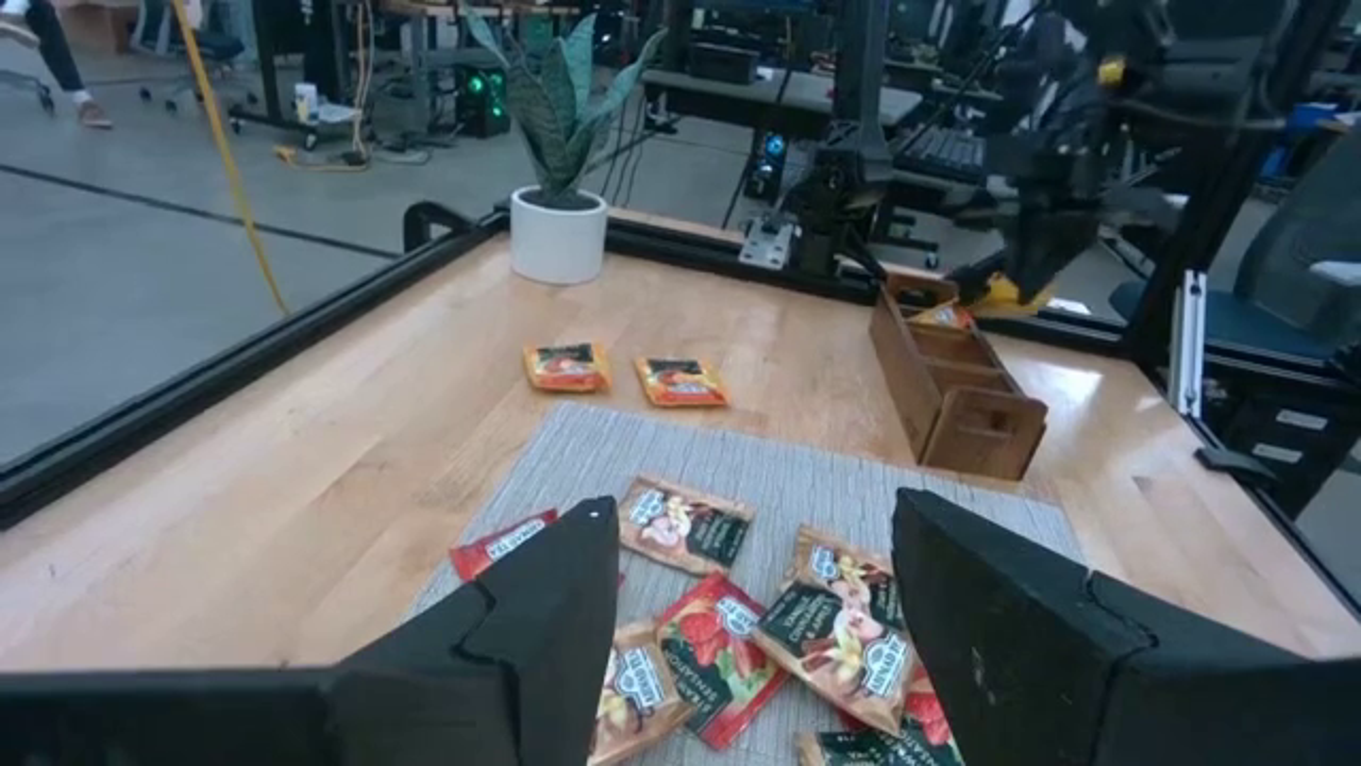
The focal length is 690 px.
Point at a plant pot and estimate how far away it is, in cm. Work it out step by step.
Pixel: (556, 235)
Opposite edges: (510, 233), (601, 240)
Apparent span = √((601 - 510)² + (240 - 233)²) = 91 px
Actual span ≈ 8.9 cm
Distance from the camera = focal length × actual span / apparent span = 690 × 8.9 / 91 = 67.5 cm
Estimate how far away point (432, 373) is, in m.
0.502
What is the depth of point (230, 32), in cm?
446.2
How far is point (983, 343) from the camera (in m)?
0.559
